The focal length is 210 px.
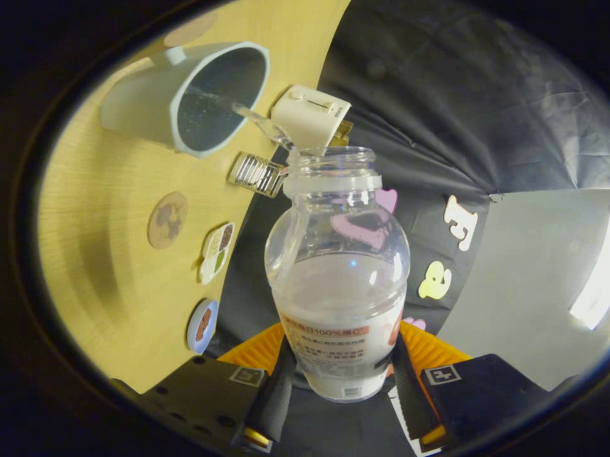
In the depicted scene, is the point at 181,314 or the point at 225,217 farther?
the point at 225,217

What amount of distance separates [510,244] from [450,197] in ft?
2.195

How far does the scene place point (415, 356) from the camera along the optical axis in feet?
0.243

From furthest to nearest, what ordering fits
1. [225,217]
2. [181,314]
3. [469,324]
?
[469,324] > [225,217] > [181,314]

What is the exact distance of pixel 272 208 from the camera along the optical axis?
0.818 meters

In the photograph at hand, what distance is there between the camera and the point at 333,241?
0.252ft

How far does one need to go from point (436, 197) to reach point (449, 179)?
17.2 centimetres

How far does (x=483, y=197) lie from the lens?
1034 mm

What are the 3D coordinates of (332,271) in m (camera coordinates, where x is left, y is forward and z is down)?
(-0.010, 0.075, 0.018)

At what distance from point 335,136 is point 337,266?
1.617 ft

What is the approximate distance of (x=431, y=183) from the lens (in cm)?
95.5

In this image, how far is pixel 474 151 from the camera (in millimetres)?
733

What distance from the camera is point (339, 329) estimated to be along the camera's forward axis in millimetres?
73

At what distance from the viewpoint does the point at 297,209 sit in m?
0.086

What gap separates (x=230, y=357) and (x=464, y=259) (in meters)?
1.419

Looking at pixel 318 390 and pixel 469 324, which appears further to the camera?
pixel 469 324

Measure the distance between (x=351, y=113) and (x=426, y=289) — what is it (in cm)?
114.9

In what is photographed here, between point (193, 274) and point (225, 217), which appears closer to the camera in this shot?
point (193, 274)

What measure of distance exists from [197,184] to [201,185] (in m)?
0.014

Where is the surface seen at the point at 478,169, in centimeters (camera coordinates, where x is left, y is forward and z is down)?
(-97.6, 85.6, -42.0)

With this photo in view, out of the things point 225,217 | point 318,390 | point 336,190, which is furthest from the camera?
point 225,217

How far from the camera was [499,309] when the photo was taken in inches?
33.46

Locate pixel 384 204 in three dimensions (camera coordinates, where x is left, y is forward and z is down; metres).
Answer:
(-0.363, 0.913, -0.134)
